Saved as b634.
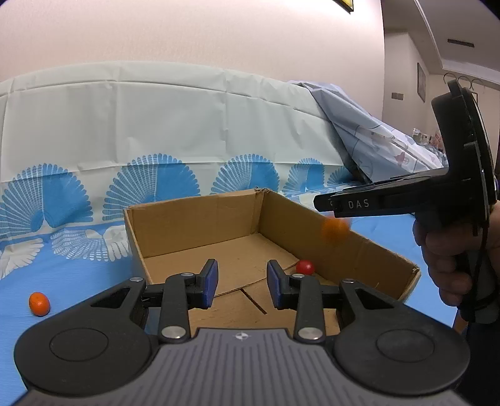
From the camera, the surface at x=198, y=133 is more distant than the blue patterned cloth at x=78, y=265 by 25.6 cm.
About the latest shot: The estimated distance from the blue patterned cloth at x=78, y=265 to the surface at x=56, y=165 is 24.2 cm.
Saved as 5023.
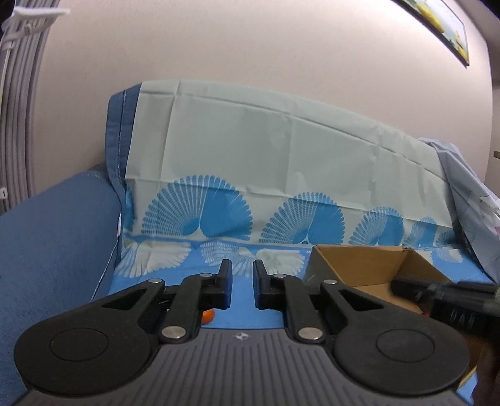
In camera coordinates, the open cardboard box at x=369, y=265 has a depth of 44.4 cm.
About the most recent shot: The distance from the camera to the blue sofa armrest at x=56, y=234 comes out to 24.9 cm.
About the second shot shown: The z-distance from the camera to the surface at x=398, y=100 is 77.7 cm.
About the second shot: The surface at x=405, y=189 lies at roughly 70.7 cm from the camera.
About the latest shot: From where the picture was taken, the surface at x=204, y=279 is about 10.3 cm away.
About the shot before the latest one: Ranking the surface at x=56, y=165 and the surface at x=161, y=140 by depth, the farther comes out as the surface at x=161, y=140.
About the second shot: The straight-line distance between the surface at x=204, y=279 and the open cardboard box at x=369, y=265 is 45.7 cm.
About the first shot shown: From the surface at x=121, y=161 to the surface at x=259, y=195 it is 33.9 cm.
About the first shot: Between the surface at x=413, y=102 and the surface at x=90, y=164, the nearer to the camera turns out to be the surface at x=90, y=164.
